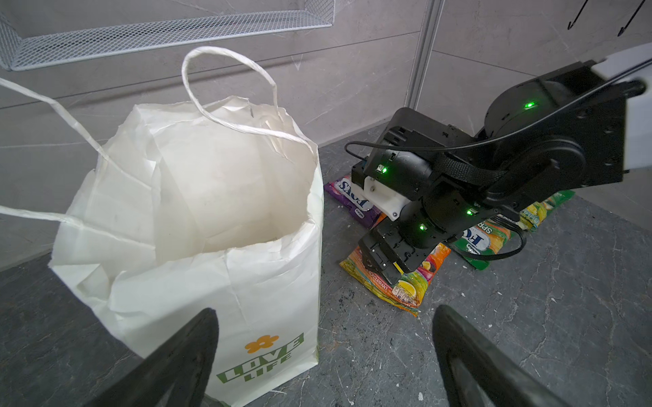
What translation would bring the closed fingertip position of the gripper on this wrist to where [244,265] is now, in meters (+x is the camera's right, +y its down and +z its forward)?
(-0.042, -0.016, 0.026)

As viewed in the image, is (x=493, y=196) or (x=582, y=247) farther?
(x=582, y=247)

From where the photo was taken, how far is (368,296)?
36.3cm

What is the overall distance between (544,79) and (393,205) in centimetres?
17.5

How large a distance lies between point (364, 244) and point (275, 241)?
19.2cm

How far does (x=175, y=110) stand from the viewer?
0.25 m

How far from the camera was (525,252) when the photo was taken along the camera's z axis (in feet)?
1.36

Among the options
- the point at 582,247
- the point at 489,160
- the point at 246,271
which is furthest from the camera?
the point at 582,247

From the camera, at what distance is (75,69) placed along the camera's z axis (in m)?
0.34

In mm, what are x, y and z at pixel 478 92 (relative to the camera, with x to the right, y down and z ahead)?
(445, -276, 665)

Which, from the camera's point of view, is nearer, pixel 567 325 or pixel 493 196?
pixel 493 196

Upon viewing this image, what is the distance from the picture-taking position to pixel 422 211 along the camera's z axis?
253mm

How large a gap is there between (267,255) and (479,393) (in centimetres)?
10.2

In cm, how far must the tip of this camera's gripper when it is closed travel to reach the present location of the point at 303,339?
14.7

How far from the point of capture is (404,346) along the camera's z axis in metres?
0.32

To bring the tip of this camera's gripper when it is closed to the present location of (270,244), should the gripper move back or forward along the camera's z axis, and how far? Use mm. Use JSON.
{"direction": "forward", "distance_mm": 34}

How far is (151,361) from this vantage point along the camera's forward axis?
0.218 ft

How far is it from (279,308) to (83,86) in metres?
0.47

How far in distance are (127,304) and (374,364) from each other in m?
0.30

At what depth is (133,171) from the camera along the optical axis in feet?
0.64

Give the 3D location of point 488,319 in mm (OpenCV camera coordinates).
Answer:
(241, 175, 338)

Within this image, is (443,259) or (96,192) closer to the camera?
(96,192)

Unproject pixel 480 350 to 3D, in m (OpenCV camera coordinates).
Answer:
(0.047, 0.045, 0.069)

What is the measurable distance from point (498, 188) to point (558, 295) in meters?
0.33

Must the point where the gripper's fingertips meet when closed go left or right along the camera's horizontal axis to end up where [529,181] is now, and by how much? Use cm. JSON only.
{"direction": "right", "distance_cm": 14.4}

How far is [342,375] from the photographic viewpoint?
11.51 inches

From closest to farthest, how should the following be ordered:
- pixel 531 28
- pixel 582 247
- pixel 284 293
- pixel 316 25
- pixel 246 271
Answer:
pixel 246 271
pixel 284 293
pixel 316 25
pixel 582 247
pixel 531 28
